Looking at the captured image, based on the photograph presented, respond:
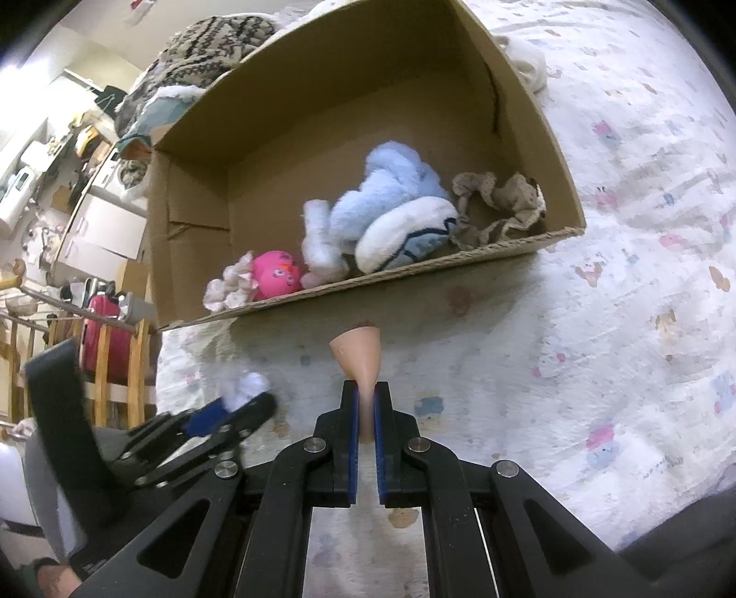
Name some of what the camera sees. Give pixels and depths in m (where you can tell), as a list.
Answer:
- light blue plush (391, 193): 0.136 m
- bedspread (621, 276)
- pink suitcase (118, 353)
- pink plush (276, 273): 0.201 m
- wooden rack (101, 372)
- knitted blanket (207, 46)

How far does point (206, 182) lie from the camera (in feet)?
0.790

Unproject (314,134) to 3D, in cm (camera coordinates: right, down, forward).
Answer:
(-4.8, -17.1, 22.0)

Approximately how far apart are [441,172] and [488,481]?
195 mm

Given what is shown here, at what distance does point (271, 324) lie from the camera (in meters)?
0.231

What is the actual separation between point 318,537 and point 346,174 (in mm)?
281

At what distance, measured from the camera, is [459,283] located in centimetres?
17.7

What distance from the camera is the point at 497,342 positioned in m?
0.149

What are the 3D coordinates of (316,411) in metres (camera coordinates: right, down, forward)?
(-0.037, 0.069, 0.200)

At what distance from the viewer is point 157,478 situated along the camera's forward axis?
93 millimetres

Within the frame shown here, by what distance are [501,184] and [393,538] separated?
24.1 centimetres

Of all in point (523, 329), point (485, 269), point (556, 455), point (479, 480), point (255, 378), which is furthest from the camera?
point (255, 378)

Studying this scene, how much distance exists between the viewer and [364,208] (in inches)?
5.42

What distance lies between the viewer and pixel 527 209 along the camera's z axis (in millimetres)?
130

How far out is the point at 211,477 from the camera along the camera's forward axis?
0.061 meters

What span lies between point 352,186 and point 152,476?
23.9 centimetres

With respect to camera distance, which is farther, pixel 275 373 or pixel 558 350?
pixel 275 373

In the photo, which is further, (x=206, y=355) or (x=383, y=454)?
(x=206, y=355)
